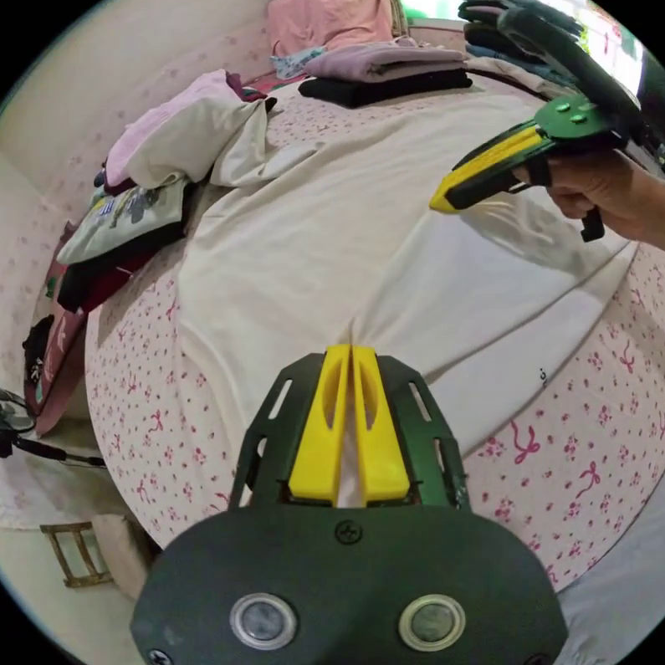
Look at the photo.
Input: Estimate depth: the surface at (199, 198). Tell me briefly.
Output: Roughly 31.7 cm from the viewpoint.
Input: Between the surface at (145, 382) and the surface at (560, 329), which is at greater depth? Tell me briefly.
Output: The surface at (145, 382), it's more distant.
Input: Distance between the surface at (199, 198) and the surface at (271, 212) please
Tell me briefly.
Output: Approximately 18.1 cm.
Input: How much distance separates the camera from the surface at (401, 171)? Tell me briefly.
Output: It's roughly 23.0 cm from the lens.
Input: Compute the depth of the surface at (271, 212) in camera coordinates. Tell me briefly.
Output: The depth is 24.8 cm.
Input: The surface at (401, 171) to the surface at (560, 329), how far? Tell me briefly.
Output: About 23.1 cm apart.
Input: Is the gap between the camera and the surface at (329, 289) smaller than 40 cm? (Y/N)
Output: Y
